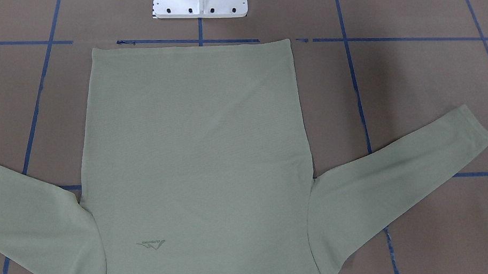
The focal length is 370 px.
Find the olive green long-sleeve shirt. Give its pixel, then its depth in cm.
(195, 200), 81.0 cm
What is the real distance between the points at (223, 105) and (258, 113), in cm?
8.9
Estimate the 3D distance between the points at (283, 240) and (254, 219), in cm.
7.5
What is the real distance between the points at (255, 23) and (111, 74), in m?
0.42
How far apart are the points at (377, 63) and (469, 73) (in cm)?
25.4
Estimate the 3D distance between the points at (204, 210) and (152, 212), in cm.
11.5
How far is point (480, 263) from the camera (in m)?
0.78
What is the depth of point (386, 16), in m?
1.07
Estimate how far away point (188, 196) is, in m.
0.81
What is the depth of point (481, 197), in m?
0.85
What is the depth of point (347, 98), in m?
0.95
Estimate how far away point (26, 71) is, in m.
0.93
